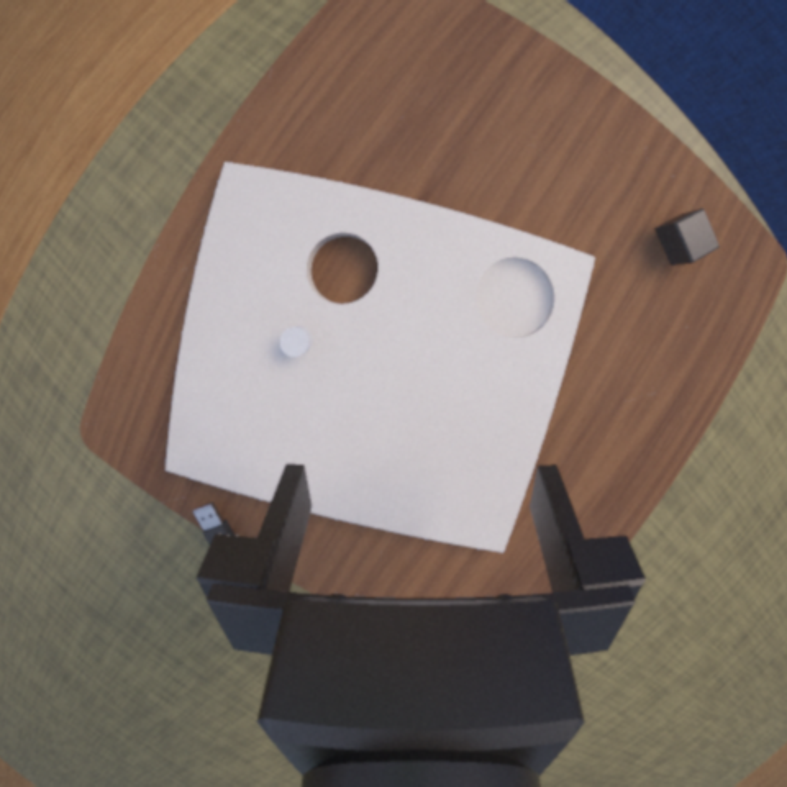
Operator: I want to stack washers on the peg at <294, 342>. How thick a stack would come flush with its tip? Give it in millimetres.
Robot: 9
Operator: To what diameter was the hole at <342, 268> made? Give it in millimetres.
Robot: 32
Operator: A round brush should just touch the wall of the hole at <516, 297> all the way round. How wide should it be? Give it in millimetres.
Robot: 37
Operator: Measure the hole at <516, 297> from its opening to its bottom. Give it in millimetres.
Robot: 6
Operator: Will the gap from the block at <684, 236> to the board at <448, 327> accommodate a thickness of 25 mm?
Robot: Yes
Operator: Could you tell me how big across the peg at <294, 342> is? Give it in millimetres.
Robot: 12
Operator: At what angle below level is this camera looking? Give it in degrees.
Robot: 79
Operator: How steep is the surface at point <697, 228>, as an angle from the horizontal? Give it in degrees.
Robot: 0
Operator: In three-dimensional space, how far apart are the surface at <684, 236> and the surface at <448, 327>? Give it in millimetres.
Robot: 123
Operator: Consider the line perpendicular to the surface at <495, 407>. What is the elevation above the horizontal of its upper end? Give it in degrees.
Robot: 90
